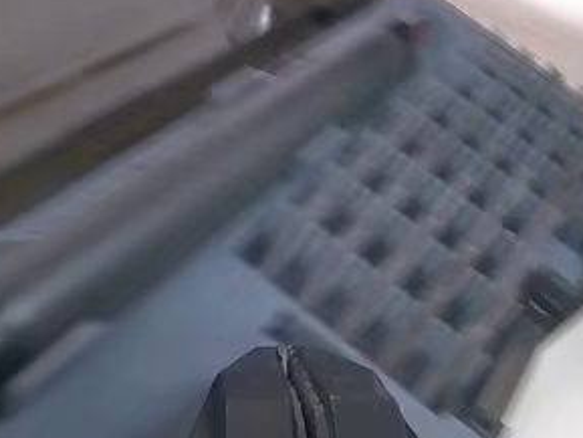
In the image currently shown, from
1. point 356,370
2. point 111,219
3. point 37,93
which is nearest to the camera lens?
point 356,370

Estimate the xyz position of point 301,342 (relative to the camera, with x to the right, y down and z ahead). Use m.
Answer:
(0.001, 0.018, 0.117)

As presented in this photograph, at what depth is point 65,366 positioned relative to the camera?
96mm

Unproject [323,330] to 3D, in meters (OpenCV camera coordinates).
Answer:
(0.005, 0.017, 0.120)

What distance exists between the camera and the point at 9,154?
13.5cm

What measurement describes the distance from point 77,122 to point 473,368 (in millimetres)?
82

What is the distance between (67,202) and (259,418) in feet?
0.17

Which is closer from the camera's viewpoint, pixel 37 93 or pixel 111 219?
pixel 111 219

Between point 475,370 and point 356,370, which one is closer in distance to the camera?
point 356,370

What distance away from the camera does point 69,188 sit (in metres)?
0.11

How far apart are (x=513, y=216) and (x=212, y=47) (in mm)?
75

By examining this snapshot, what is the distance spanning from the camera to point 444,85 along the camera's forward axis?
18.6 cm

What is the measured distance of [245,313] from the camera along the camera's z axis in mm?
116

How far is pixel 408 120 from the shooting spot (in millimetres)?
170

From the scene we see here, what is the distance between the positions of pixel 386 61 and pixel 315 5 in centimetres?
4.3

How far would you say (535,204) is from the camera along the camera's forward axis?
0.17 m

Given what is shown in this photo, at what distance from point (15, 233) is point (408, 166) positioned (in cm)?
8.2

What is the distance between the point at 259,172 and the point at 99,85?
0.142ft

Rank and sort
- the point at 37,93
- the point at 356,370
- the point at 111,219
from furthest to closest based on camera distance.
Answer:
the point at 37,93 > the point at 111,219 > the point at 356,370

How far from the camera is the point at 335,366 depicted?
8.8cm

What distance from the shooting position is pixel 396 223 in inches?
5.69

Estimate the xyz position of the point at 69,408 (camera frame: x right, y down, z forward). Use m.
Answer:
(-0.027, 0.023, 0.091)

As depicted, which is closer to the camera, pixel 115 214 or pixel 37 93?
pixel 115 214
